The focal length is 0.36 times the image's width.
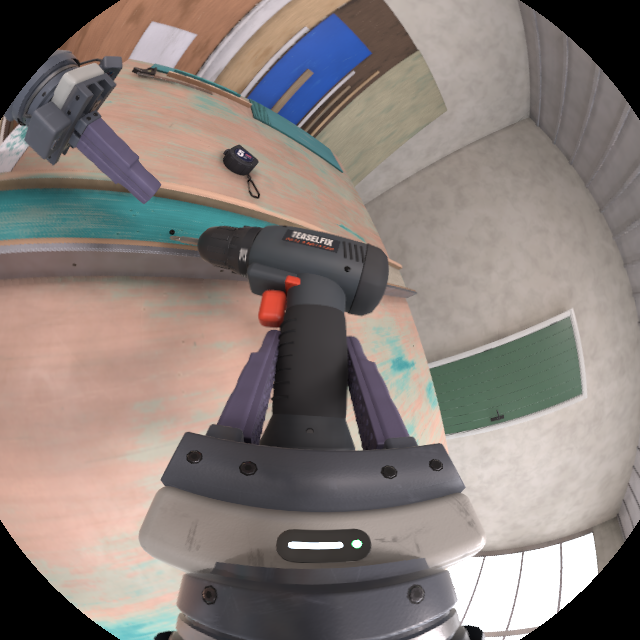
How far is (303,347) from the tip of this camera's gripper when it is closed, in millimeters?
38

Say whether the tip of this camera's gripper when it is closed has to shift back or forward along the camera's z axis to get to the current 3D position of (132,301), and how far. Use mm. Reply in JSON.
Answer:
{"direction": "forward", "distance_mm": 36}

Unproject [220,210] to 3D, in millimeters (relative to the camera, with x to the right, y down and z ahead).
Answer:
(-169, -186, 331)

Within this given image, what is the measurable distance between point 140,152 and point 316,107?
136.2cm

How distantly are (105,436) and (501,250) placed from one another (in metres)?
2.633

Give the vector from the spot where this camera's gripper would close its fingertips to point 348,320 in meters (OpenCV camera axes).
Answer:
(0.072, -0.016, 0.358)

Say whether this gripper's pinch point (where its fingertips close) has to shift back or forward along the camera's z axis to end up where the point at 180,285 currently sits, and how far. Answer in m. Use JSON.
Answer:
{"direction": "forward", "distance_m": 0.092}

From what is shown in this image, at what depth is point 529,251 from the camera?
1.458 m

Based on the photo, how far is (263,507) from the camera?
0.038m

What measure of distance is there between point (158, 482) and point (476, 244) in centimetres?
258.8

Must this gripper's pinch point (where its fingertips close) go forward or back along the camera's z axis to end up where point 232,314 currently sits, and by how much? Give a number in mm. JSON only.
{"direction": "forward", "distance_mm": 141}

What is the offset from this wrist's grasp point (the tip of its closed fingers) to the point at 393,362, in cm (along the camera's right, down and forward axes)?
(21.9, 10.6, 46.2)

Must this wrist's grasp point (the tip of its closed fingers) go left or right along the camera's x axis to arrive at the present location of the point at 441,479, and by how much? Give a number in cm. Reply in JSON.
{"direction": "right", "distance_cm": 3.9}

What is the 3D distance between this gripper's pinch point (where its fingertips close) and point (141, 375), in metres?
0.195

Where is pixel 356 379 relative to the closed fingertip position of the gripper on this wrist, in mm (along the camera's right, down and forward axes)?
(25, 14, -52)

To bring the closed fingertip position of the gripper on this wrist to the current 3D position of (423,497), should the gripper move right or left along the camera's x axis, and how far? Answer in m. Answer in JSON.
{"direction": "right", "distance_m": 0.032}

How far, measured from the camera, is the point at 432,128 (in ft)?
4.786

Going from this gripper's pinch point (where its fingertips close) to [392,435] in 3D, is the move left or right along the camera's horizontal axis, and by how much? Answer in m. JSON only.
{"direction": "right", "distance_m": 0.033}

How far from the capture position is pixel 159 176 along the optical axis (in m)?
0.265

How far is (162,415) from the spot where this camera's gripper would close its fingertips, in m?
0.189
